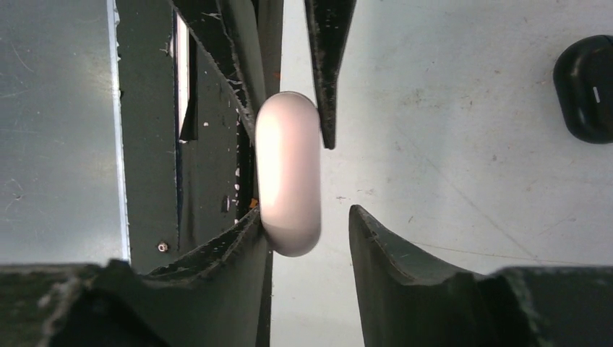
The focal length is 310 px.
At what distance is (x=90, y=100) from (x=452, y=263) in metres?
0.355

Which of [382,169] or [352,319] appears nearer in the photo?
[382,169]

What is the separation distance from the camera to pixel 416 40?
0.224 m

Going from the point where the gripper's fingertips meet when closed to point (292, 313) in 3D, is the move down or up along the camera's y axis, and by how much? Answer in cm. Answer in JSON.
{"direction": "down", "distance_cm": 11.3}

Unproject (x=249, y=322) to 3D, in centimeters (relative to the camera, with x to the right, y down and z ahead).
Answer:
(-2.1, 5.2, 10.8)

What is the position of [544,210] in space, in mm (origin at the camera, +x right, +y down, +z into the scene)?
(172, 27, 225)

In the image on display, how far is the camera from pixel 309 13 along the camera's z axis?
0.095 metres

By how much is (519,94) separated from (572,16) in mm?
55

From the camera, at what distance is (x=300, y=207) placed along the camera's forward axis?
11.5 cm

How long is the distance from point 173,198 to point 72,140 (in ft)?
0.409

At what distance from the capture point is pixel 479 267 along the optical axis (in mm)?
243

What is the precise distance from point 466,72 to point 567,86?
0.059 metres

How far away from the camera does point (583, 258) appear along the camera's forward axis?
8.83 inches

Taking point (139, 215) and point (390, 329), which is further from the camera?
point (139, 215)

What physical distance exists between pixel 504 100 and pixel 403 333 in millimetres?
208

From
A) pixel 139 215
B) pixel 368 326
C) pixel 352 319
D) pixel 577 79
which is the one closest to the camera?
pixel 368 326

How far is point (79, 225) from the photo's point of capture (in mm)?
327

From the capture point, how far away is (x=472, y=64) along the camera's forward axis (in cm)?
21.8

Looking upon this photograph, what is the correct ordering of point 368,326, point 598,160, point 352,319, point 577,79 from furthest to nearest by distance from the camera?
point 352,319
point 598,160
point 577,79
point 368,326

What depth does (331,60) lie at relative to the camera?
10.6 cm

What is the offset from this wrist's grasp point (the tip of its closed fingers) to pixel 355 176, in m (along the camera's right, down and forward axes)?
(0.038, -0.016, 0.103)

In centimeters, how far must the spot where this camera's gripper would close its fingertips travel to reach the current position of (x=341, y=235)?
12.3

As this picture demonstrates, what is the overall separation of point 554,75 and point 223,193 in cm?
26.3

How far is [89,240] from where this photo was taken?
32.8 centimetres

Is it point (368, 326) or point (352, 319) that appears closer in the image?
point (368, 326)

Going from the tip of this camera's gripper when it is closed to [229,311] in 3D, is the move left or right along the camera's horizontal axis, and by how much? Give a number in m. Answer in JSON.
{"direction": "left", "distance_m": 0.021}

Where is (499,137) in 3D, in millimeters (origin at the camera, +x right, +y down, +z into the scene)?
(137, -26, 223)
